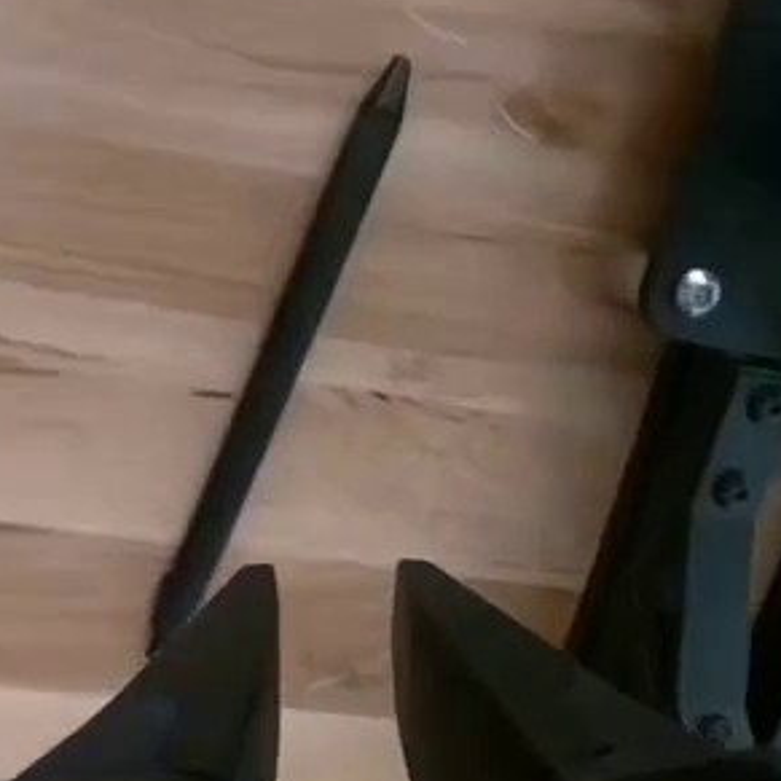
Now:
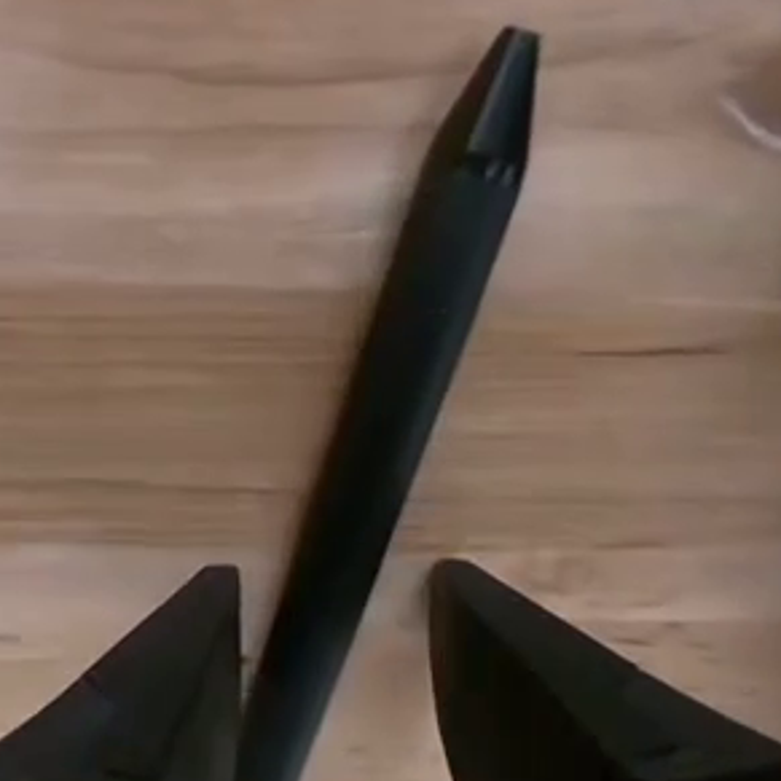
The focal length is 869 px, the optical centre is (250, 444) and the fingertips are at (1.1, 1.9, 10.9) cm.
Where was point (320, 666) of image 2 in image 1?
[274, 398]
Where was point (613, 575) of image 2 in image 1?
[446, 374]
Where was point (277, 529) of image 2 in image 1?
[259, 312]
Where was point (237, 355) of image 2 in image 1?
[251, 205]
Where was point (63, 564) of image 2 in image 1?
[140, 315]
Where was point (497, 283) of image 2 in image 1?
[382, 186]
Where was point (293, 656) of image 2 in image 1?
[260, 389]
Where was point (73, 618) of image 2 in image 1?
[140, 351]
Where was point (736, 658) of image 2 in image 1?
[516, 440]
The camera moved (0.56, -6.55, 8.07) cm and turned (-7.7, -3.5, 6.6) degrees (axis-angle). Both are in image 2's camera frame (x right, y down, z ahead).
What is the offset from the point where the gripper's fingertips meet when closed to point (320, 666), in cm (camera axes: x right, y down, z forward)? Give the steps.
Match in image 1: (274, 398)
Lens distortion: small
With the camera's turn undone = (274, 398) rotated by (7.7, 3.5, -6.6) degrees = (316, 274)
Parallax in y = 274 − 666 = -392 px
Pixels from centre = 274 − 444 = -170 px
Depth = (focal length × move down − pixels from centre × move ahead) ÷ parallax = (869 × (-6.55) − (-170) × 8.07) ÷ (-392) = (-5691.95 − (-1371.9)) ÷ (-392) = -4320.05 ÷ (-392) = 11.0 cm
Right of the camera = (x − centre x) × depth ÷ focal length = (320 − 250) × 11.0 ÷ 869 = 0.9 cm
Down from the camera = (y − centre y) × depth ÷ focal length = (666 − 444) × 11.0 ÷ 869 = 2.8 cm
Offset = (right, down, depth) − fingertips = (0.9, 2.8, 11.0) − (1.1, 1.9, 10.9) = (-0.2, 0.9, 0.1) cm
Between the fingers? yes
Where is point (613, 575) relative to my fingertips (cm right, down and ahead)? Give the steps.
Match in image 1: (446, 374)
Lens distortion: small
With the camera's turn undone = (446, 374) rotated by (7.7, 3.5, -6.6) degrees = (491, 226)
Parallax in y = 226 − 575 = -349 px
Pixels from centre = 226 − 444 = -218 px
Depth = (focal length × move down − pixels from centre × move ahead) ÷ parallax = (869 × (-6.55) − (-218) × 8.07) ÷ (-349) = (-5691.95 − (-1759.26)) ÷ (-349) = -3932.69 ÷ (-349) = 11.3 cm
Right of the camera = (x − centre x) × depth ÷ focal length = (613 − 250) × 11.3 ÷ 869 = 4.7 cm
Down from the camera = (y − centre y) × depth ÷ focal length = (575 − 444) × 11.3 ÷ 869 = 1.7 cm
Offset = (right, down, depth) − fingertips = (4.7, 1.7, 11.3) − (1.1, 1.9, 10.9) = (3.6, -0.2, 0.4) cm
Between the fingers? maybe
